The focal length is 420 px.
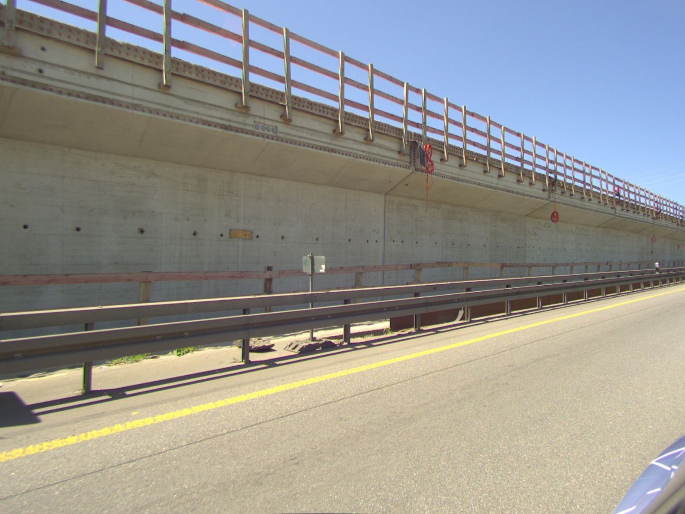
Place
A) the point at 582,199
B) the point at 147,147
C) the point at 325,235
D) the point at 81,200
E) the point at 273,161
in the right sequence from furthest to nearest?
the point at 582,199 > the point at 325,235 > the point at 273,161 > the point at 147,147 > the point at 81,200

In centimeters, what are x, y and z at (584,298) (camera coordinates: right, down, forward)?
(839, 140, 1522)

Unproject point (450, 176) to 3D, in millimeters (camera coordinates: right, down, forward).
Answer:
(3515, -2521, 14004)

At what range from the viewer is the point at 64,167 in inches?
290

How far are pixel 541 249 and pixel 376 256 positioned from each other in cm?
1192

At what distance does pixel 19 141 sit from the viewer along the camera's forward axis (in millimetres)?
6919

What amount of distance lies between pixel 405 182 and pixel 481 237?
577cm

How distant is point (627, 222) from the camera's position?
29404 mm

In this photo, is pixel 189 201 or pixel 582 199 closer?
pixel 189 201

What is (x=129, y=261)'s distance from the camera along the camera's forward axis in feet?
26.7

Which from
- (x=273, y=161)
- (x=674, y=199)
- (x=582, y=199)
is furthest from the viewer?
(x=674, y=199)

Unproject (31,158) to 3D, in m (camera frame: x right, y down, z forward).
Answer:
(-5.32, -1.62, 7.03)

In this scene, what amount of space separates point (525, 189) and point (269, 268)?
13202 millimetres

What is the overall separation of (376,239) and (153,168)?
6783mm

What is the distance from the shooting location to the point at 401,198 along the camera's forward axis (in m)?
13.8

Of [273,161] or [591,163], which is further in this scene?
[591,163]

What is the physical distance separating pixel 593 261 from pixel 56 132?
22.8m

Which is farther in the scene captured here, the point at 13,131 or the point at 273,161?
the point at 273,161

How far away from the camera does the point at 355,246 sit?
12338 millimetres

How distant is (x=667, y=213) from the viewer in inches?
1380

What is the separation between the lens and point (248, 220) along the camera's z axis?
9968mm

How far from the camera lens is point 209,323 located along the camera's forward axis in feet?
30.4

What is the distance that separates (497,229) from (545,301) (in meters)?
5.92
